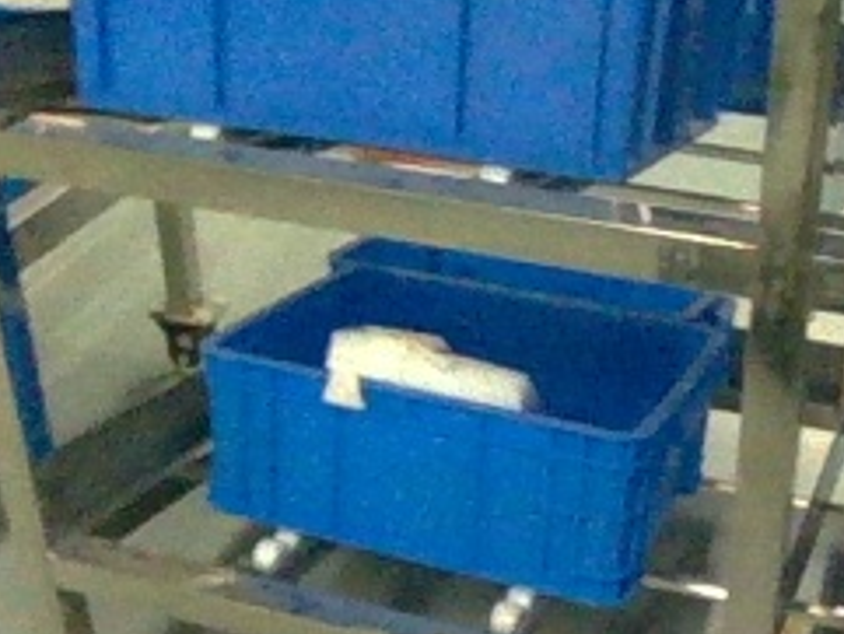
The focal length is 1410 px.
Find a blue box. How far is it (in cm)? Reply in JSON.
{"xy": [488, 33], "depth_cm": 95.9}
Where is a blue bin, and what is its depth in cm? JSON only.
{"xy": [551, 499], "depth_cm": 120.6}
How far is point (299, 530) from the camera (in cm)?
131.4
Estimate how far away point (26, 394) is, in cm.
121.3
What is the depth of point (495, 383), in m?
1.224
